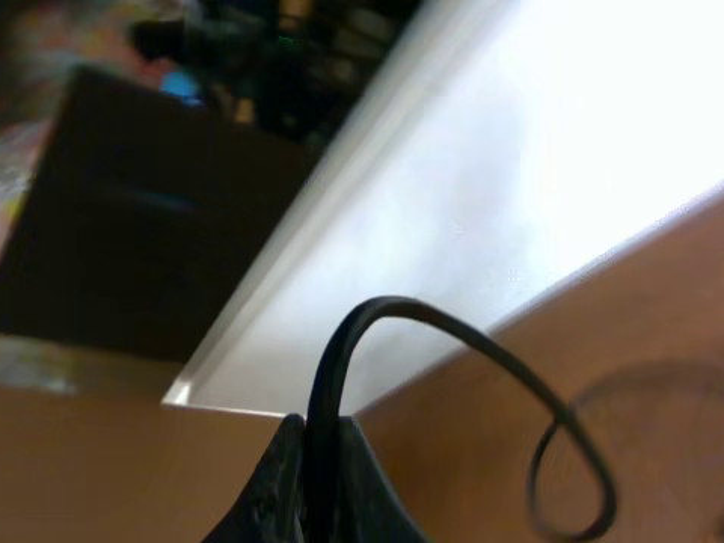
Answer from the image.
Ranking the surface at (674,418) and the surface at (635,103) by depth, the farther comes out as the surface at (674,418).
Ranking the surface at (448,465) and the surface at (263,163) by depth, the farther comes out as the surface at (263,163).
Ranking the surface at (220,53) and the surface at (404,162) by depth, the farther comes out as the surface at (220,53).
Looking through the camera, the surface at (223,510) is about 90.4 cm away.
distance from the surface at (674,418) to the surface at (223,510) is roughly 75.3 cm
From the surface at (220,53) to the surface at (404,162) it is 222.4 cm.
